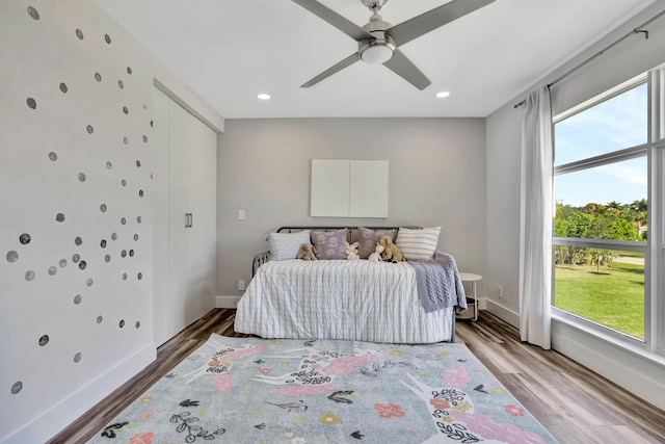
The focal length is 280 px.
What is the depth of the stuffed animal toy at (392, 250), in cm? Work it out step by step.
Endpoints: (382, 236), (403, 261)
True size ≈ 34.5 cm
Apparent size = √((403 − 382)² + (261 − 236)²) = 33 px
Depth = focal length × true size / apparent size = 280 × 34.5 / 33 = 292.7 cm
